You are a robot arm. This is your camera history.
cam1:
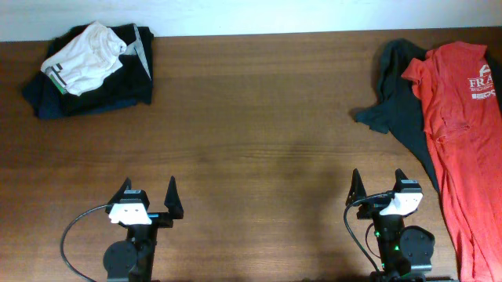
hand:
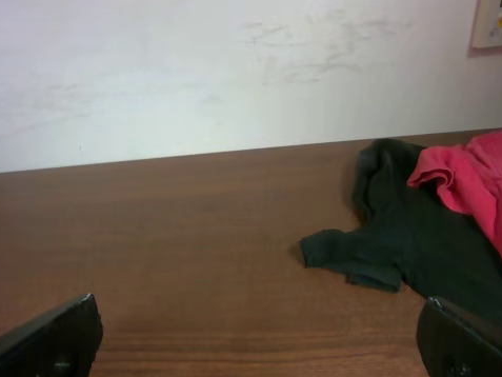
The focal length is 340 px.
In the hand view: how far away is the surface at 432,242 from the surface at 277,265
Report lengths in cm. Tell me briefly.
About 16.1 centimeters, straight-line.

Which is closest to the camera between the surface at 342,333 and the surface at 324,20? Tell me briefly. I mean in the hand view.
Going with the surface at 342,333.

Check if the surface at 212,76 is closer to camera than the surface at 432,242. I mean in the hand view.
No.

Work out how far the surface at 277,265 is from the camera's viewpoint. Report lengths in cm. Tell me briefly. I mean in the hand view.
Around 35.9 centimeters.

